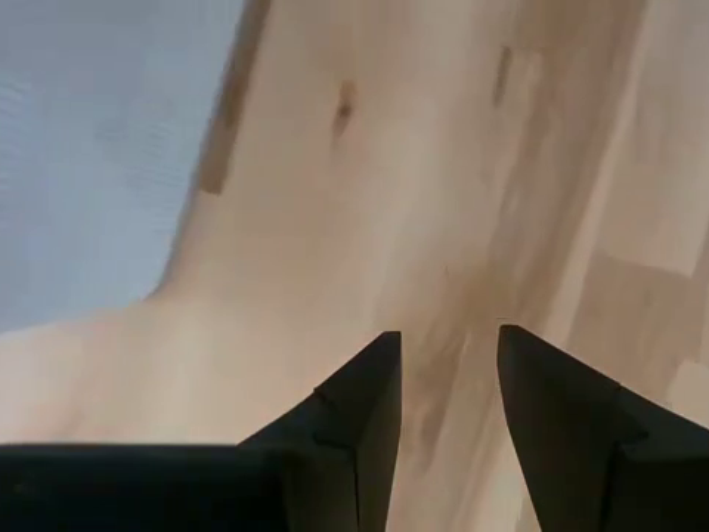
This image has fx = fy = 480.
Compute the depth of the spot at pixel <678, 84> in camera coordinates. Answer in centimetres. About 19.6 cm.
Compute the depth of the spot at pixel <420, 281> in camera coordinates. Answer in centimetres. About 22.3 cm.
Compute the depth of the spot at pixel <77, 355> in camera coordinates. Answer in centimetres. About 26.3 cm.
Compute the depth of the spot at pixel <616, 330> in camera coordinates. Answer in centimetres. About 20.1 cm.
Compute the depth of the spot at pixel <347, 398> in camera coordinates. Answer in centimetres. About 7.2 cm.
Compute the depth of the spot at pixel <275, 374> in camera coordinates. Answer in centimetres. About 23.9 cm.
